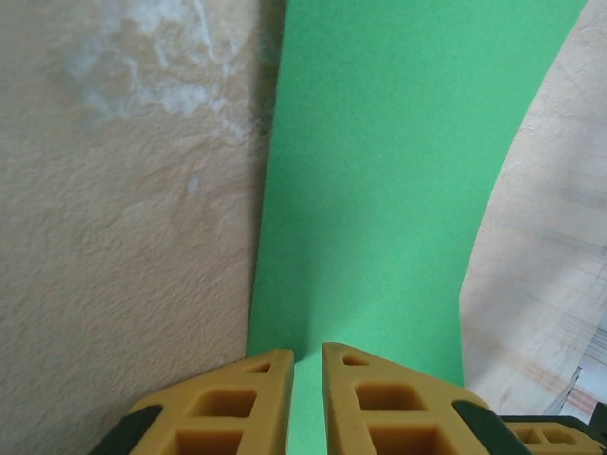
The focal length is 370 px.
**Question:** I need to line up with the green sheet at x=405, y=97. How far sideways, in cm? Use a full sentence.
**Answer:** Compared with the fingertips, the green sheet at x=405, y=97 sits off to the side by 2 centimeters right.

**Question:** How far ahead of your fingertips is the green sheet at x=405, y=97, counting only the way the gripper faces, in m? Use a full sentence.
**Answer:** Along where the gripper points, the separation between its tips and the green sheet at x=405, y=97 is 0.02 meters.

